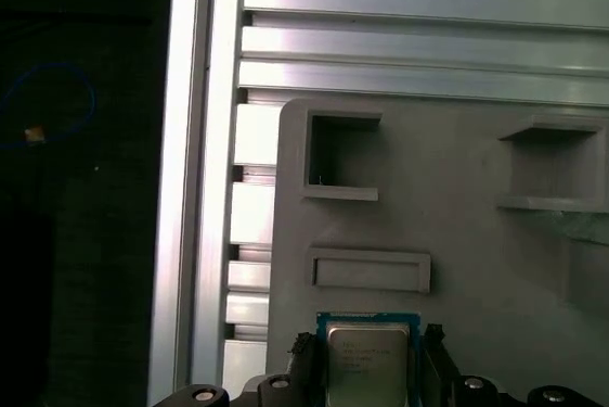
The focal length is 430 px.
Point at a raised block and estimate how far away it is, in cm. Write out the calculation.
Pixel: (371, 270)
Opposite edges: (308, 266), (431, 273)
Size in the image = √((431 − 308)² + (273 − 266)²) = 123 px
Actual size ≈ 5.7 cm
Distance from the camera = focal length × actual size / size in the image = 430 × 5.7 / 123 = 19.9 cm
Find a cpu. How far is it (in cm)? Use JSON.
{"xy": [366, 368], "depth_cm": 14.0}
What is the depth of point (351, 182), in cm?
21.2
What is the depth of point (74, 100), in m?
1.091
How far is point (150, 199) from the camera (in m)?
1.081
